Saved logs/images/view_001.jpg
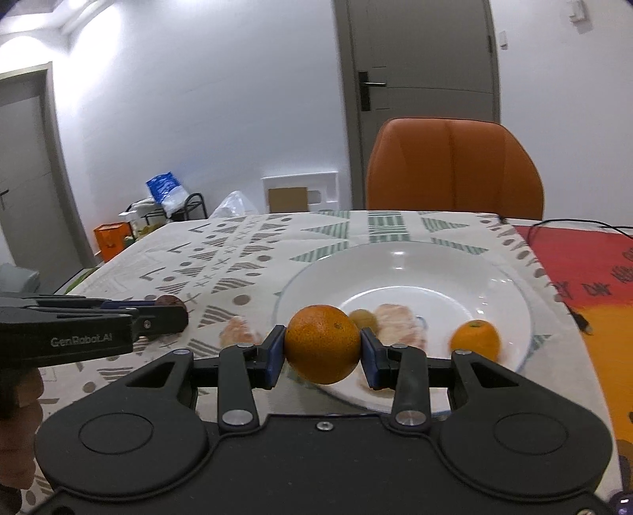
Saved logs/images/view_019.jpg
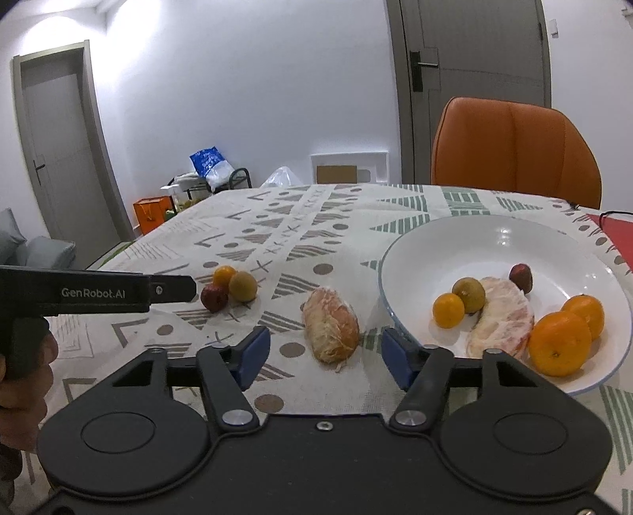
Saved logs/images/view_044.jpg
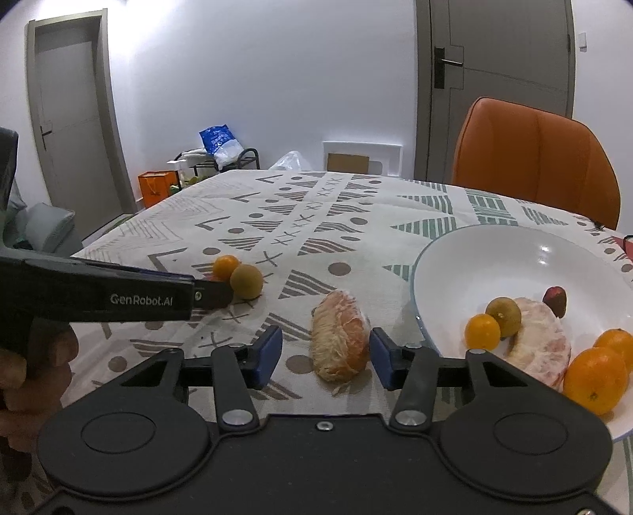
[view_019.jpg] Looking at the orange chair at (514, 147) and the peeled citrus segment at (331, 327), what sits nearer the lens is the peeled citrus segment.
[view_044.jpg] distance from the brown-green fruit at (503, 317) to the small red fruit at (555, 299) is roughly 55 mm
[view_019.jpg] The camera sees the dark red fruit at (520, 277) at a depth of 195 mm.
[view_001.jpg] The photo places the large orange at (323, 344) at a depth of 115 mm.
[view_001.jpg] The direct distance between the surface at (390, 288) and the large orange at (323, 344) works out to 186 mm.
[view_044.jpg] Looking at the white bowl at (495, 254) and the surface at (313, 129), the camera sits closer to the white bowl at (495, 254).
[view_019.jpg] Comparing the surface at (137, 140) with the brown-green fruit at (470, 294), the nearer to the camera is the brown-green fruit at (470, 294).
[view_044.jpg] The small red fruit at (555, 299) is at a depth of 163 mm.
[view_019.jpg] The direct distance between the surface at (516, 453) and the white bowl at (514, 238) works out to 255 mm.
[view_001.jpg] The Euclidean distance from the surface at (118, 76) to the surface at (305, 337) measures 2469 mm.
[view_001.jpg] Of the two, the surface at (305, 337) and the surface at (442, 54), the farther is the surface at (442, 54).
